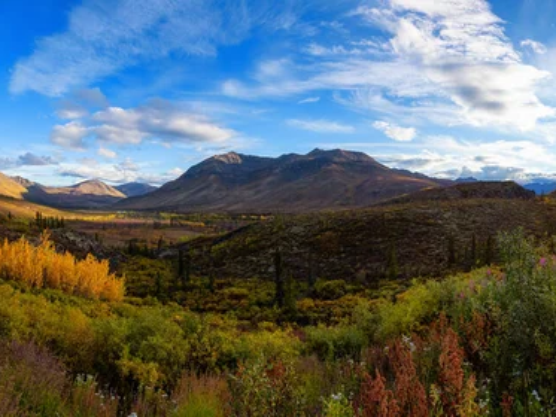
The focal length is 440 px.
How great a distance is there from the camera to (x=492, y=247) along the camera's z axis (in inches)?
1191

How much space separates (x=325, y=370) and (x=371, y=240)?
37179mm

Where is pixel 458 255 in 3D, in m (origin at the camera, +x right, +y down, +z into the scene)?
(13.26, 3.48, 32.85)

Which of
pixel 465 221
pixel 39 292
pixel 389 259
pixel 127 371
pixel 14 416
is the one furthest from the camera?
pixel 465 221

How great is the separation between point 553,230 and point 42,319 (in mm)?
35921

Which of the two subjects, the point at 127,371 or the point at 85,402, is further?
the point at 127,371

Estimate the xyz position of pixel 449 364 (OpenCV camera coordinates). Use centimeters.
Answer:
(143, 130, 372)

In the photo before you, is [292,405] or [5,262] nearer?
[292,405]

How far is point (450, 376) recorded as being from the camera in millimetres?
3437

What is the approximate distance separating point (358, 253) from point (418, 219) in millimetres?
9223

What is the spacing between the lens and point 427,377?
14.8 ft

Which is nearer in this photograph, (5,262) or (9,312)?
(9,312)

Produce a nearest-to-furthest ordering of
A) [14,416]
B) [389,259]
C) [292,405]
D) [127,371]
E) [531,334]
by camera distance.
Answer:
[14,416], [292,405], [531,334], [127,371], [389,259]

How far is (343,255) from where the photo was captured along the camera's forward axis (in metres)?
40.6

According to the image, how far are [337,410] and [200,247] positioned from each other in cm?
5656

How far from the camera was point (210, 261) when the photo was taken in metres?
48.0

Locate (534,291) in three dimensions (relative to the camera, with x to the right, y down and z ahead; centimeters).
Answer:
(291, 94, 511)

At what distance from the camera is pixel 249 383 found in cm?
359

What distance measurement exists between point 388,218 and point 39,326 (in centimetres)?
4235

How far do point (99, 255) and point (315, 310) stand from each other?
28.4m

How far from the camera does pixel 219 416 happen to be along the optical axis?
427 centimetres

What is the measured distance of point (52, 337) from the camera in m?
8.37

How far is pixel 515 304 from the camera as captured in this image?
16.8ft
